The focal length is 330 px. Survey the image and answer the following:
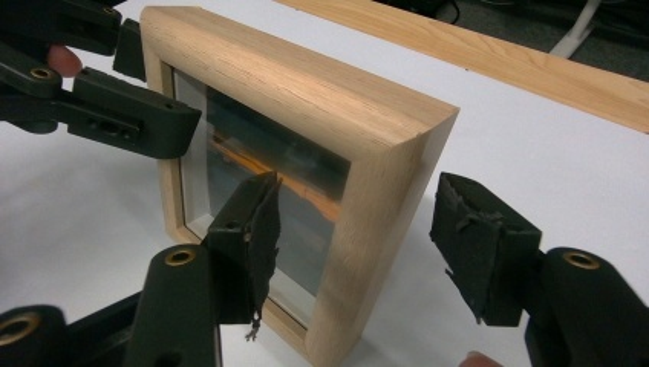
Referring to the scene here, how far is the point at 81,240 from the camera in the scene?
20.6 cm

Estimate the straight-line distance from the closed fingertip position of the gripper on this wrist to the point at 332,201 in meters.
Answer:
0.009

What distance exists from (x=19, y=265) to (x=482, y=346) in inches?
10.33

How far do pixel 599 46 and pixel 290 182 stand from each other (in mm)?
1736

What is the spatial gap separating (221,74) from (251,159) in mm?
42

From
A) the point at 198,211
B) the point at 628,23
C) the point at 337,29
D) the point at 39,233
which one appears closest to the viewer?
the point at 198,211

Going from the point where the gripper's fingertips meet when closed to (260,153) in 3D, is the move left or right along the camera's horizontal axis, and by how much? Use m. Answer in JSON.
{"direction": "left", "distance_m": 0.034}

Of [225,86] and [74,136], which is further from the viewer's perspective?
[74,136]

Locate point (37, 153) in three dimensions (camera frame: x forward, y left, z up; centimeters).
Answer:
(25.7, 22.3, 2.3)

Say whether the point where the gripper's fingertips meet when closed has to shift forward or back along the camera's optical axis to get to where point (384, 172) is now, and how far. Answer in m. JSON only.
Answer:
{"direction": "back", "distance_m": 0.040}

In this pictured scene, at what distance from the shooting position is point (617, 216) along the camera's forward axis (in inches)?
7.52

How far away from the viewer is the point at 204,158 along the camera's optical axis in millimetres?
157

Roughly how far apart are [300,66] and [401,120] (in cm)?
3.3

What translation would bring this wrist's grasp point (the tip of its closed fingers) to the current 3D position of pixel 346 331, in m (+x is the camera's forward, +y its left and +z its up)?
(0.016, 0.000, -0.051)

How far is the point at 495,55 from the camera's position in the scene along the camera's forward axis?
326 millimetres

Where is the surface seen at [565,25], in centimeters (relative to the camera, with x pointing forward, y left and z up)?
(141.5, -103.6, 67.8)

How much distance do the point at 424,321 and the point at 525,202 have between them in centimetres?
9.9

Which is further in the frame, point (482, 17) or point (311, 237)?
point (482, 17)

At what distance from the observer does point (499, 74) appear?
12.15 inches

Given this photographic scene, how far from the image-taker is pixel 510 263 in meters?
0.067

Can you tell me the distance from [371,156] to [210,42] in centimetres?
7.6

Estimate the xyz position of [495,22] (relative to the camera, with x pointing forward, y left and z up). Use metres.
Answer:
(1.471, -0.762, 0.718)

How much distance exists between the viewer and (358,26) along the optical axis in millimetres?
375

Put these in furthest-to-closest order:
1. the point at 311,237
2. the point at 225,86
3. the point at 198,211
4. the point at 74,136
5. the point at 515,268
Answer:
1. the point at 74,136
2. the point at 198,211
3. the point at 311,237
4. the point at 225,86
5. the point at 515,268

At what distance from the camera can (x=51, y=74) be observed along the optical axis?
4.02 inches

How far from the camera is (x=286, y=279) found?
0.501 feet

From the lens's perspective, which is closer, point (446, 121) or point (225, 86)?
point (446, 121)
